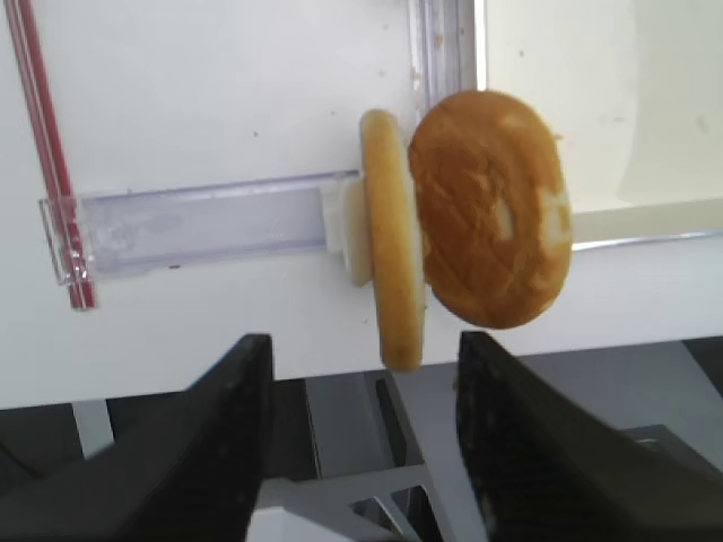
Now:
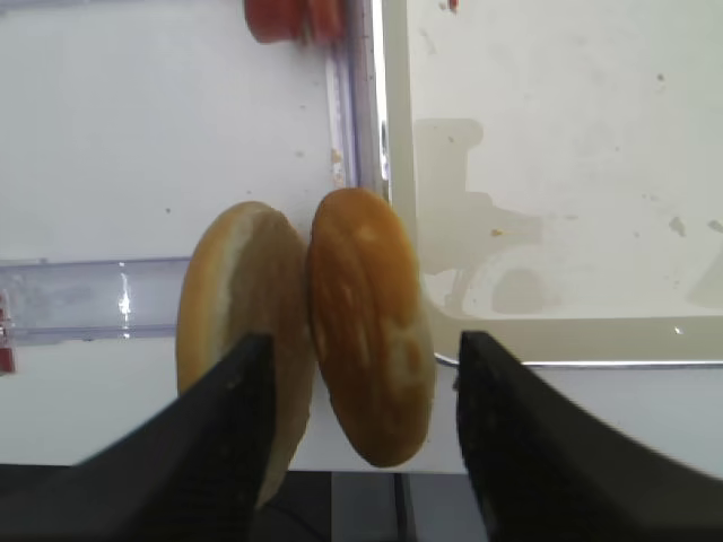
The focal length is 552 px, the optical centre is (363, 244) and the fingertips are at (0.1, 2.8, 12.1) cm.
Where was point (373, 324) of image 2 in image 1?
[522, 197]
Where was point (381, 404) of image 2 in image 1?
[526, 266]
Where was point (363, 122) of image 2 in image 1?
[446, 38]
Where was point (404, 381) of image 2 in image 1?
[558, 239]
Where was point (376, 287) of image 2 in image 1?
[529, 162]
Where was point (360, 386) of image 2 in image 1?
[493, 260]
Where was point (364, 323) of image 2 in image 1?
[507, 201]
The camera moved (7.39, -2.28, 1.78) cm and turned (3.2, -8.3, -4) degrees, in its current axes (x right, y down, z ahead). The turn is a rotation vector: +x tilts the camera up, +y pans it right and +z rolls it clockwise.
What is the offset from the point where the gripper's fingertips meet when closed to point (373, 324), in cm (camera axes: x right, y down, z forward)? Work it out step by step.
Same point in image 1: (522, 197)
Lens distortion: small
Without the rotation = (522, 197) rotated by (-3.2, 8.3, 4) degrees = (614, 241)
Disparity in x = 614 - 373 = 241 px
Pixels from centre = 614 - 363 = 251 px
Depth = (focal length * move right - pixels from centre * move ahead) / disparity = (552 * 7.39 - 251 * 1.78) / 241 = (4079.28 - 446.78) / 241 = 3632.5 / 241 = 15.1 cm
Right of the camera = (x - centre x) * depth / focal length = (373 - 363) * 15.1 / 552 = 0.3 cm
Down from the camera = (y - centre y) * depth / focal length = (324 - 244) * 15.1 / 552 = 2.2 cm
From the fingertips = (right, down, depth) - fingertips = (0.3, 2.2, 15.1) - (0.1, 2.8, 12.1) = (0.2, -0.6, 3.0) cm
Between the fingers? no
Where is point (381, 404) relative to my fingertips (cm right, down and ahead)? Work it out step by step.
Same point in image 1: (526, 266)
Lens distortion: small
Without the rotation = (526, 266) rotated by (-3.2, 8.3, 4) degrees = (615, 314)
Disparity in x = 615 - 381 = 234 px
Pixels from centre = 615 - 363 = 252 px
Depth = (focal length * move right - pixels from centre * move ahead) / disparity = (552 * 7.39 - 252 * 1.78) / 234 = (4079.28 - 448.56) / 234 = 3630.72 / 234 = 15.5 cm
Right of the camera = (x - centre x) * depth / focal length = (381 - 363) * 15.5 / 552 = 0.5 cm
Down from the camera = (y - centre y) * depth / focal length = (404 - 244) * 15.5 / 552 = 4.5 cm
From the fingertips = (right, down, depth) - fingertips = (0.5, 4.5, 15.5) - (0.1, 2.8, 12.1) = (0.4, 1.7, 3.4) cm
Between the fingers? no
